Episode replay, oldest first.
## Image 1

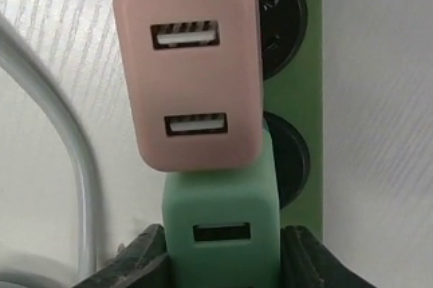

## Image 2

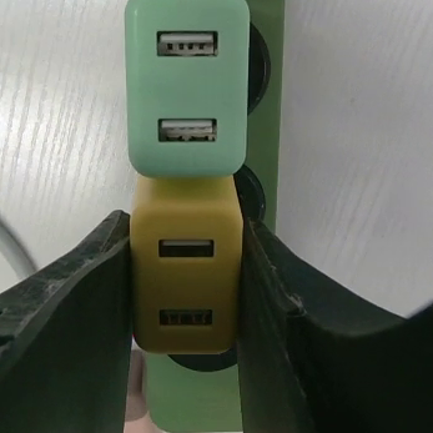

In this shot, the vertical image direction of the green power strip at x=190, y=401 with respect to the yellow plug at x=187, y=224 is down.
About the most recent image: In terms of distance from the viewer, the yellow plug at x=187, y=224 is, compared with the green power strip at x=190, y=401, closer.
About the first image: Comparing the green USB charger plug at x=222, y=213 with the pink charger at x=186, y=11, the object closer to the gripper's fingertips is the green USB charger plug.
